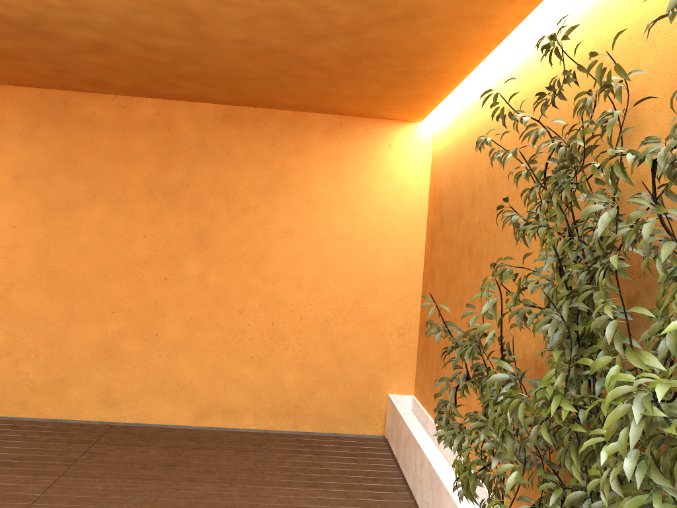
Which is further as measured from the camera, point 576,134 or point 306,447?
point 306,447

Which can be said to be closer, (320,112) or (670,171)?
(670,171)

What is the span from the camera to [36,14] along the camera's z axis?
3493 mm

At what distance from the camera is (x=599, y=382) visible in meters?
1.77

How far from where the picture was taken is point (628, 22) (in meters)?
2.27

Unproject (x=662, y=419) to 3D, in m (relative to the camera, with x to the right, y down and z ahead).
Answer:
(0.67, 0.34, 1.22)

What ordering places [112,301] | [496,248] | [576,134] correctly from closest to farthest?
1. [576,134]
2. [496,248]
3. [112,301]

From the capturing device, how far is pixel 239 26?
3445 mm

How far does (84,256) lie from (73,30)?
89.9 inches

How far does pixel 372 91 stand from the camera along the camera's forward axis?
463 cm

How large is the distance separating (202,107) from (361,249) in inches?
77.7

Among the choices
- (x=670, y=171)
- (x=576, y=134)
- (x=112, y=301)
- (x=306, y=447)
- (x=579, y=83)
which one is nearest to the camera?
(x=670, y=171)

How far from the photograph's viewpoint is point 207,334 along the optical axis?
5460 millimetres

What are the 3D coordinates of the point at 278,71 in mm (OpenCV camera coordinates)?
(-442, -1331, 4284)

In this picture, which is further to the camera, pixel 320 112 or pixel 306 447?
pixel 320 112

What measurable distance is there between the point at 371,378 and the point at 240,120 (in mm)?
2722

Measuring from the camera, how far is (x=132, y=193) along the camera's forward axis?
540 centimetres

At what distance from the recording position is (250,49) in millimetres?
3843

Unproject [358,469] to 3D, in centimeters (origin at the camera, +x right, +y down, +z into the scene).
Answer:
(15, 171, 465)

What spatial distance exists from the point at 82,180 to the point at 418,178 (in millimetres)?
3109

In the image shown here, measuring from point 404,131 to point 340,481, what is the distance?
3152 mm

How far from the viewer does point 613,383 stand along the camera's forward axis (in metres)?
1.41

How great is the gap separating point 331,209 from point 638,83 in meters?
3.56
